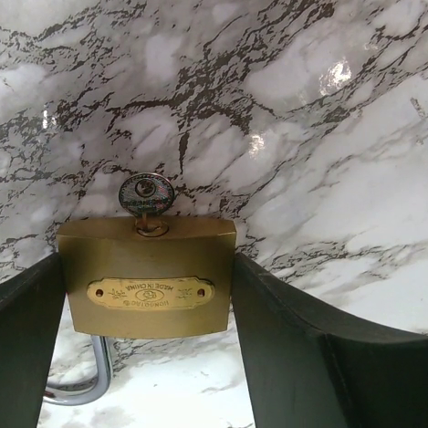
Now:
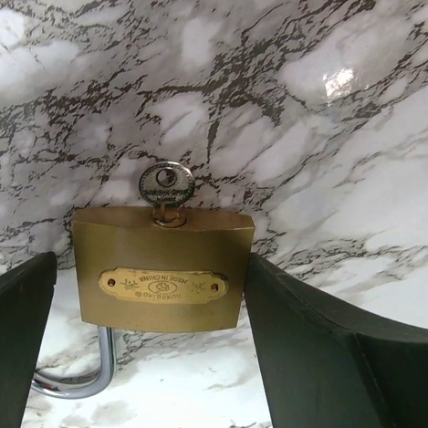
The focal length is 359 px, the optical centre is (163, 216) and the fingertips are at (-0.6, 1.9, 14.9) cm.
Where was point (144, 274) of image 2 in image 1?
[130, 283]
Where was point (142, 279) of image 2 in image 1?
[129, 288]
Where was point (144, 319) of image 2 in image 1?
[134, 327]
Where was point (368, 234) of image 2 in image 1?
[348, 235]
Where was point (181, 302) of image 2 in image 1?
[168, 309]
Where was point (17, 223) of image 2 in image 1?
[1, 240]
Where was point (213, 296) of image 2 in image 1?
[200, 301]
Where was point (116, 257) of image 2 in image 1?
[102, 268]
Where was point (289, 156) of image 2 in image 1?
[262, 163]
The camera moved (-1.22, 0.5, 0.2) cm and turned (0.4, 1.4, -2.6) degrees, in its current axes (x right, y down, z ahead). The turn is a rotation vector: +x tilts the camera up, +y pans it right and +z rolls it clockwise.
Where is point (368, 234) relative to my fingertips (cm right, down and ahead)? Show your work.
Same point in image 1: (348, 235)
Lens distortion: small
Corrected for the turn = (348, 235) rotated by (-0.4, -1.4, 2.6) degrees = (336, 245)
Disparity in x = 336 - 368 = -32 px
Pixels from centre = 336 - 163 = 173 px
Depth = (focal length * move right - pixels from centre * move ahead) / disparity = (359 * (-1.22) - 173 * 0.2) / (-32) = (-437.98 - 34.6) / (-32) = -472.58 / (-32) = 14.8 cm
Right of the camera: about 8.6 cm
Down from the camera: about 0.8 cm
From the fingertips = (right, down, depth) - fingertips = (8.6, 0.8, 14.8) - (-0.6, 1.9, 14.9) = (9.2, -1.1, -0.1) cm
If I closed now, would that point be between the fingertips? no
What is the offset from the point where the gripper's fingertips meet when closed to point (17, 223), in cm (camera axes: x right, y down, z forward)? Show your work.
Same point in image 1: (1, 240)
Lens distortion: small
Corrected for the turn = (1, 240) rotated by (-0.4, -1.4, 2.6) degrees = (-11, 235)
Disparity in x = -11 - 17 = -28 px
Pixels from centre = -11 - 163 = -174 px
Depth = (focal length * move right - pixels from centre * move ahead) / disparity = (359 * (-1.22) - (-174) * 0.2) / (-28) = (-437.98 - (-34.8)) / (-28) = -403.18 / (-28) = 14.4 cm
Right of the camera = (x - centre x) * depth / focal length = (17 - 163) * 14.4 / 359 = -5.9 cm
Down from the camera = (y - centre y) * depth / focal length = (223 - 216) * 14.4 / 359 = 0.3 cm
From the fingertips = (right, down, depth) - fingertips = (-5.9, 0.3, 14.4) - (-0.6, 1.9, 14.9) = (-5.3, -1.6, -0.5) cm
If I closed now, would that point be between the fingertips? no
